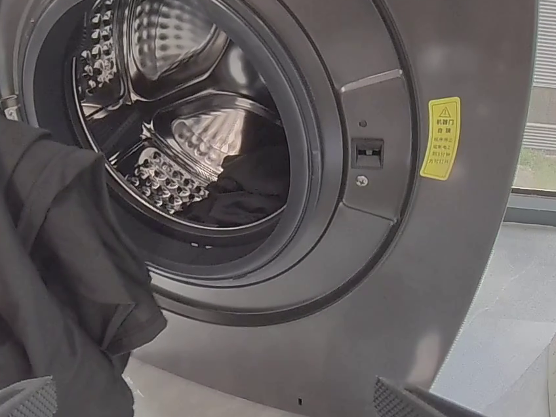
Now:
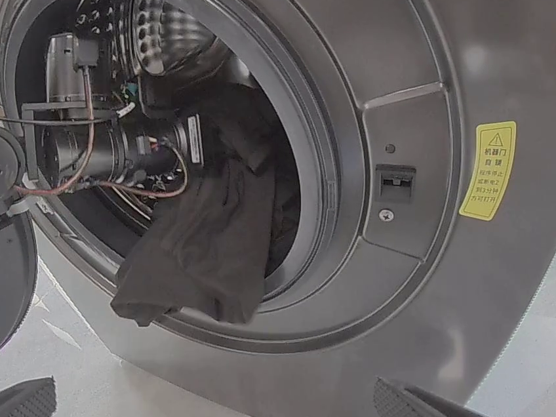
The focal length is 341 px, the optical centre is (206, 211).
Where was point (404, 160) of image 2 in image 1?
[374, 132]
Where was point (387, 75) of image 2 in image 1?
[357, 63]
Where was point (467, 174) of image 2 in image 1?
[424, 141]
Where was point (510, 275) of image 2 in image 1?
[469, 230]
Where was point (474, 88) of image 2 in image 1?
[429, 76]
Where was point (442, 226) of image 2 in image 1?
[407, 188]
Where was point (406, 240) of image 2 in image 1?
[379, 204]
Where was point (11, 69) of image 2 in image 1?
[32, 61]
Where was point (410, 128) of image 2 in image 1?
[377, 105]
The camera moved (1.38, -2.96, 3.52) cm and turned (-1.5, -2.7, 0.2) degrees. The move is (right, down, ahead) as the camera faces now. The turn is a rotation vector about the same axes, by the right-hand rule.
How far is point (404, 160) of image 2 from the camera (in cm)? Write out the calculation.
In image 1: (374, 132)
Lens distortion: too large to triangulate
Estimated depth ≈ 16.0 cm
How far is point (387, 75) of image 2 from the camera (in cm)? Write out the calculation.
In image 1: (357, 63)
Lens distortion: too large to triangulate
Estimated depth ≈ 14.0 cm
